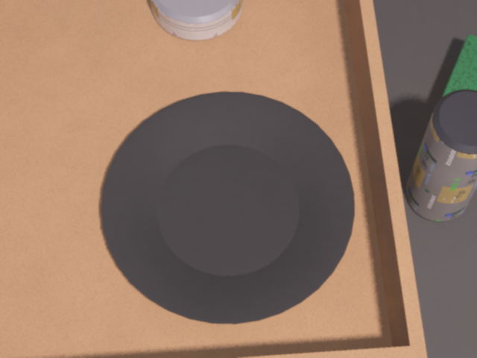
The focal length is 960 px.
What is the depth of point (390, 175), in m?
0.735
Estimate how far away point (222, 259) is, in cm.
78.0
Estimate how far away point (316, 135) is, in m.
0.813
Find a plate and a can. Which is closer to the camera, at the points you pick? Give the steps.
Plate: at (228, 207), depth ≈ 79.9 cm
Can: at (446, 159), depth ≈ 70.0 cm
Comparison: 70.0 < 79.9
Answer: can
